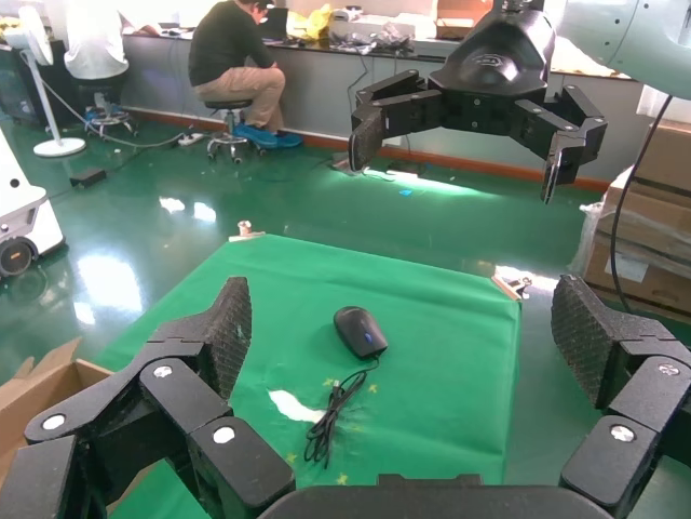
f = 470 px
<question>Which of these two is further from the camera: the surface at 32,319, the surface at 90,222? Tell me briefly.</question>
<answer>It would be the surface at 90,222.</answer>
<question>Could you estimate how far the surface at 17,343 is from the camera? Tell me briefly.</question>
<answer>2.0 metres or so.</answer>
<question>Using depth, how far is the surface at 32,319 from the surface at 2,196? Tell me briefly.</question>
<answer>Just about 0.5 metres.</answer>
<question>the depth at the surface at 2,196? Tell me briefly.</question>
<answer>About 2.1 metres from the camera.</answer>
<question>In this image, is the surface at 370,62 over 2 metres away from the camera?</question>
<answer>Yes</answer>
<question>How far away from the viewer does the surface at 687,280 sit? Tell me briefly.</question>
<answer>The camera is 2.0 metres from the surface at 687,280.</answer>
